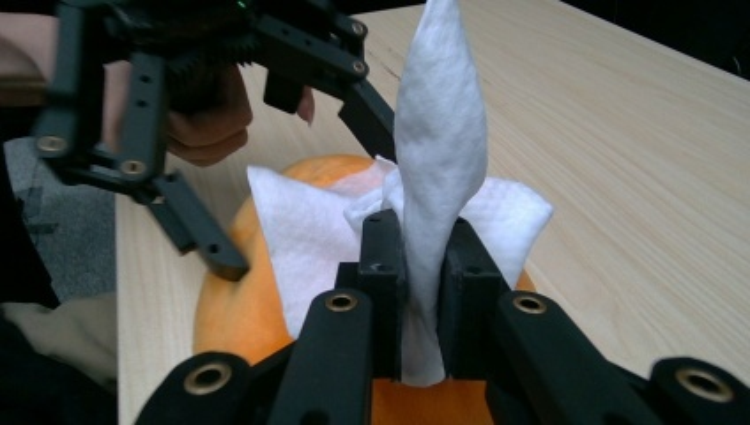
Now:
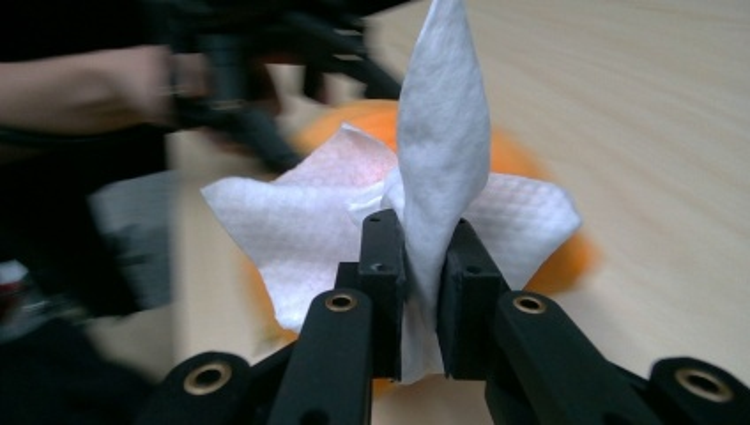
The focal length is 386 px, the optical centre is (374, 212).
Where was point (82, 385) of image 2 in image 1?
[5, 383]
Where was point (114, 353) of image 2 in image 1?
[38, 344]
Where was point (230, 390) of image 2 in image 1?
on the gripper
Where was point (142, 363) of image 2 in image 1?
[74, 358]
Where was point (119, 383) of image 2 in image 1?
[52, 381]
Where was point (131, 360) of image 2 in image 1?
[61, 353]
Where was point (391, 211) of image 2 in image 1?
moved
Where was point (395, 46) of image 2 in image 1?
[369, 53]
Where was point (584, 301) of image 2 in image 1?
hidden
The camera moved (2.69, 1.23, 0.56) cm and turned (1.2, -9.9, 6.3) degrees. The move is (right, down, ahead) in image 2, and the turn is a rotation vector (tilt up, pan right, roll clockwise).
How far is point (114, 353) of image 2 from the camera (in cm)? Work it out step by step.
Match in image 1: (38, 344)
Lens distortion: small
Without the rotation = (38, 344) rotated by (-1.2, 9.9, -6.3) degrees = (153, 366)
Disparity in x = 153 - 114 = 39 px
Pixels from centre = 153 - 374 = -221 px
Depth = (focal length * move right - pixels from centre * move ahead) / disparity = (386 * 2.69 - (-221) * 0.56) / 39 = (1038.34 - (-123.76)) / 39 = 1162.1 / 39 = 29.8 cm
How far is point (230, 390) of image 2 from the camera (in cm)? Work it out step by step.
Match in image 1: it moves with the camera, so can't triangulate
Depth ≈ 5.3 cm
